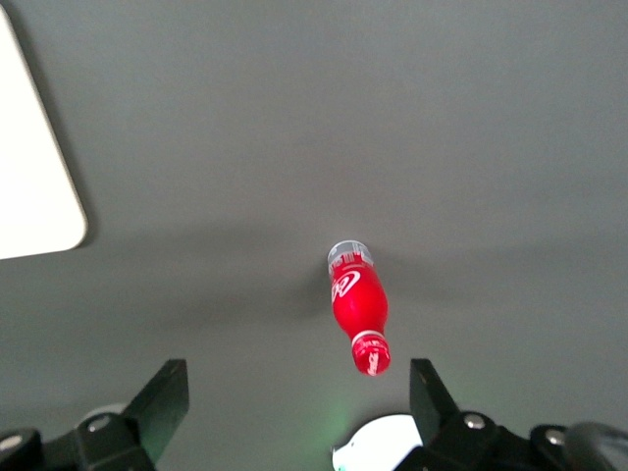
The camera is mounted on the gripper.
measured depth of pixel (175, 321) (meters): 0.47
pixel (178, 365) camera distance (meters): 0.14
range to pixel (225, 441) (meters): 0.54
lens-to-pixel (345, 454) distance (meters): 0.55
